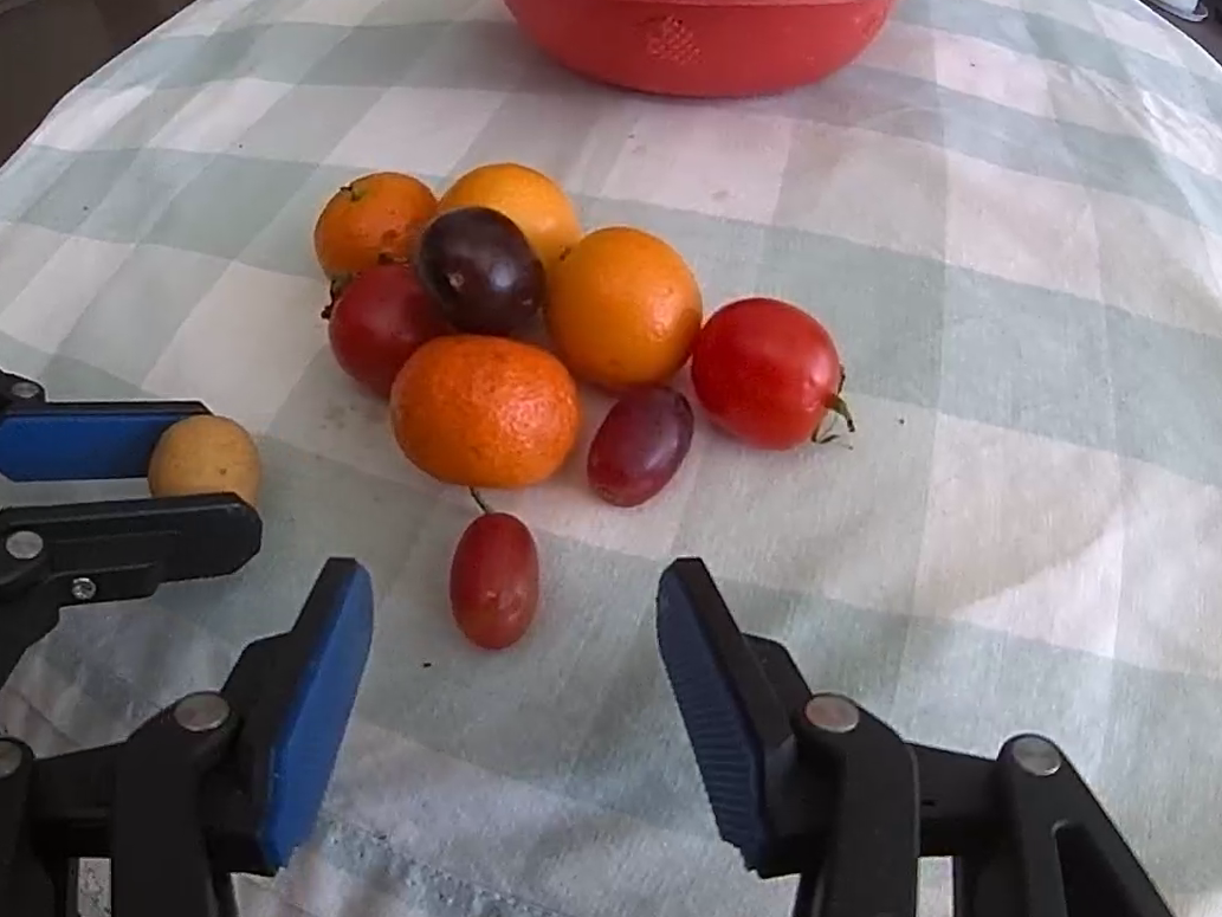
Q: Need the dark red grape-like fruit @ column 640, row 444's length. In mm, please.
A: ~27 mm.
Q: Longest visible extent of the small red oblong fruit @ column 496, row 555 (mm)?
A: ~27 mm.
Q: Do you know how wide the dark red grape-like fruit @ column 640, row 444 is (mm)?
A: ~19 mm.
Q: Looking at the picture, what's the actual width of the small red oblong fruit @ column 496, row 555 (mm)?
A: ~17 mm.
